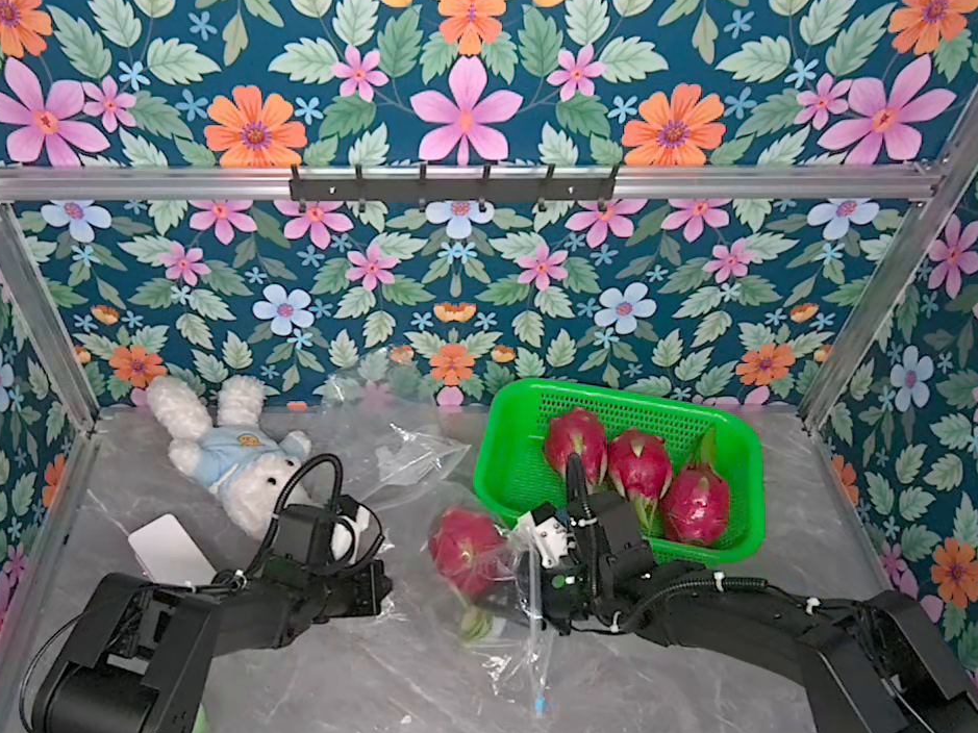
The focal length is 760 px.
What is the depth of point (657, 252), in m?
1.049
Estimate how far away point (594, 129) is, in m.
0.912
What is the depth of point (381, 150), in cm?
92.9
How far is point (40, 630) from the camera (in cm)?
99.2
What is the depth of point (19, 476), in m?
1.095
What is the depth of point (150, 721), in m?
0.503
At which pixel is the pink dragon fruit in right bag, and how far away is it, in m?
(641, 462), 1.045 m
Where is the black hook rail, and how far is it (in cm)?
(358, 187), 92.7 cm
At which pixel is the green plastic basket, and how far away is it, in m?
(513, 470), 1.140 m
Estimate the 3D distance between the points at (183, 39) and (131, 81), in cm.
8.3
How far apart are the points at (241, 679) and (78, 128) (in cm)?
68.9
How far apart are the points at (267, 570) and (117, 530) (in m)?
0.383
